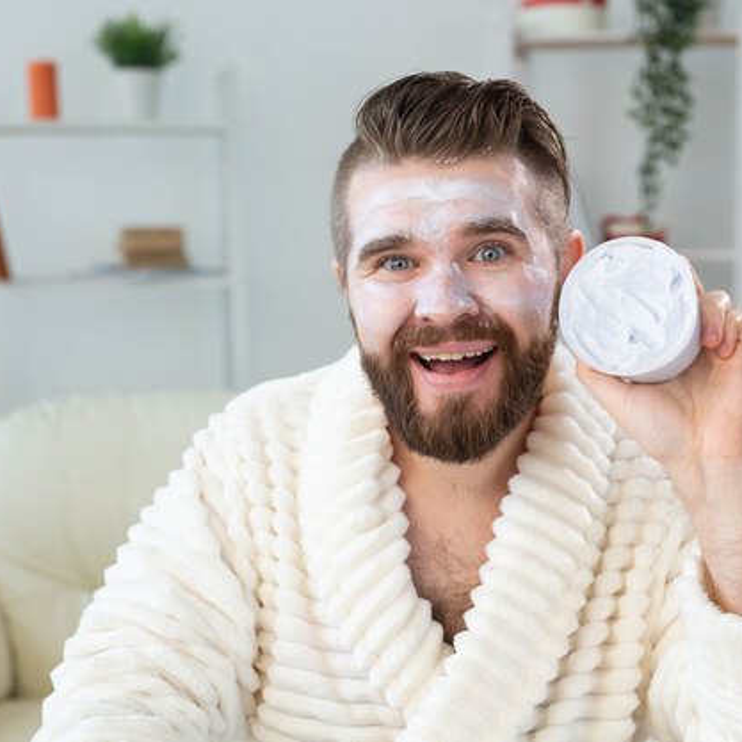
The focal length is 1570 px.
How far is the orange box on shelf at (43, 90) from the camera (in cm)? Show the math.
Edges: (42, 59), (44, 120)
Actual size ≈ 13.2 cm
Size in the image = √((44 - 42)² + (120 - 59)²) = 61 px
Distance = focal length × actual size / size in the image = 1570 × 13.2 / 61 = 339.7 cm
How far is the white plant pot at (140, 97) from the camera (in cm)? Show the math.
Edges: (137, 67), (137, 120)
Actual size ≈ 11.6 cm
Size in the image = 120 - 67 = 53 px
Distance = focal length × actual size / size in the image = 1570 × 11.6 / 53 = 343.6 cm
